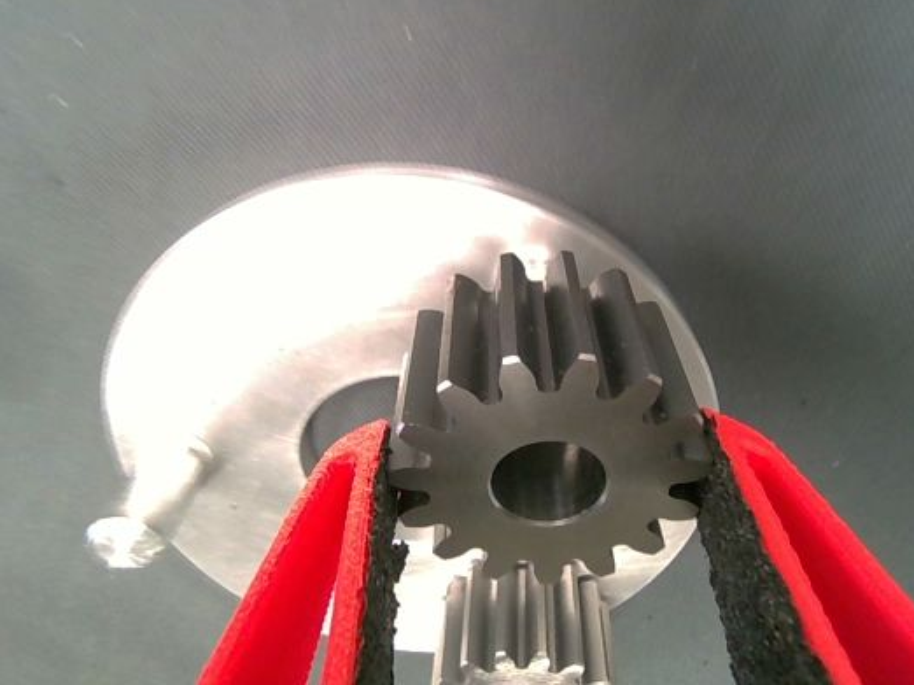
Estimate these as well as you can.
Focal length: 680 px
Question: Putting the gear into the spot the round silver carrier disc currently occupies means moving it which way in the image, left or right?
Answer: Left

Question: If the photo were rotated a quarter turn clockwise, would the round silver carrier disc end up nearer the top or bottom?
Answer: Top

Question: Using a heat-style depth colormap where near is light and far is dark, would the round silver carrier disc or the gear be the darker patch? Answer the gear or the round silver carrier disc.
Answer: The round silver carrier disc

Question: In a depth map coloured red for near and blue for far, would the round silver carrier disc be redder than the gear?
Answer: No

